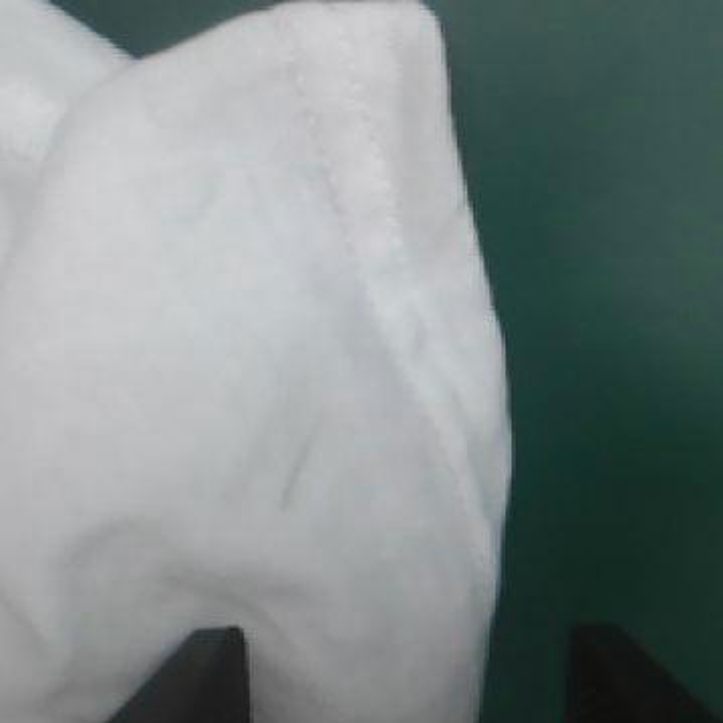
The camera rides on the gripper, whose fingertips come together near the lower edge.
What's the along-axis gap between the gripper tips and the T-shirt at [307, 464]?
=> 1.6 cm
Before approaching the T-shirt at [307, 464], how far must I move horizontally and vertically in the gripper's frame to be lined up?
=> left: 1.1 cm, then up: 2.5 cm
